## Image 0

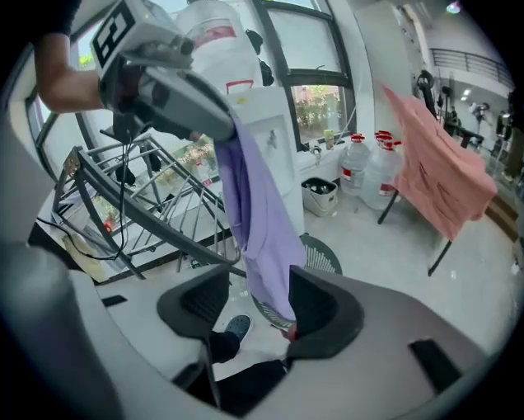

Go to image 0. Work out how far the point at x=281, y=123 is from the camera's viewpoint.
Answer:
~38.8cm
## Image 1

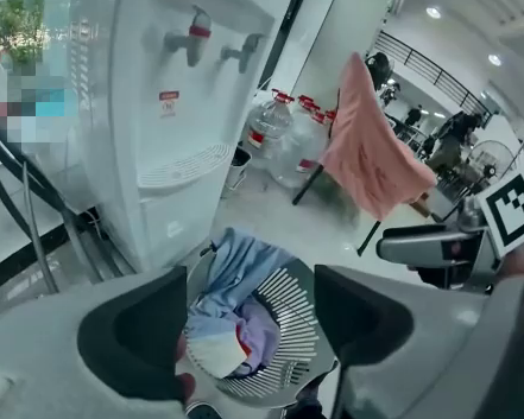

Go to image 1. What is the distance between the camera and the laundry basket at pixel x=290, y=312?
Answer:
~50.9cm
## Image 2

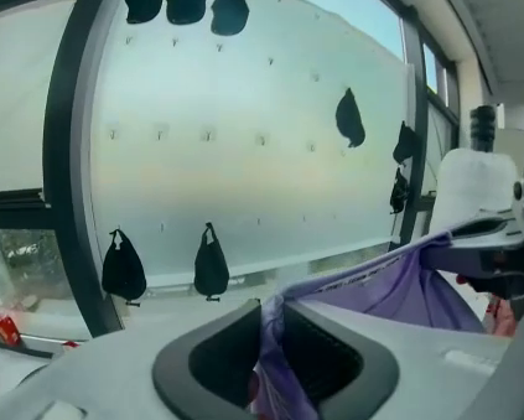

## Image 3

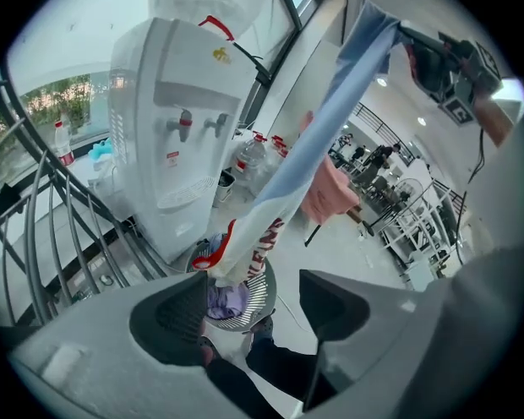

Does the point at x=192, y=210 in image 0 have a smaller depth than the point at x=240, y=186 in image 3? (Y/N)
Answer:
Y
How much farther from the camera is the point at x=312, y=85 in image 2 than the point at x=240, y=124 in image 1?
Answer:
29.5cm
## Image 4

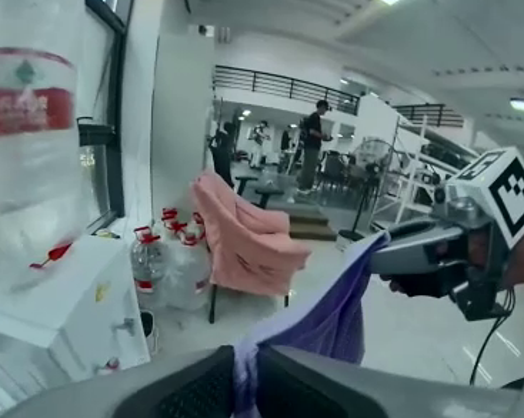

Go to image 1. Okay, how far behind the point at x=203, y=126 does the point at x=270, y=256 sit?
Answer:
~14.8cm
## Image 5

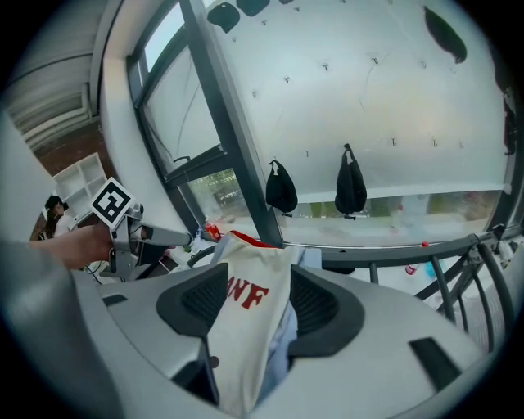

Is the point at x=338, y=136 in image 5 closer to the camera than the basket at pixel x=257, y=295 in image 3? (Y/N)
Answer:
Y
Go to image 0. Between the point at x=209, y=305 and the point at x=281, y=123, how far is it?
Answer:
~50.3cm
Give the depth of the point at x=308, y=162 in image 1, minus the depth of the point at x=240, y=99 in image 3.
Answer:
74.6cm
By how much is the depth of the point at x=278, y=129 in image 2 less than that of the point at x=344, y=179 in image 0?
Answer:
33.6cm
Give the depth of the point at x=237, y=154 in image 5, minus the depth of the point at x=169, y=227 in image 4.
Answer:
-84.4cm
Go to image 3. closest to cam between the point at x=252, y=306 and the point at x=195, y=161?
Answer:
The point at x=195, y=161
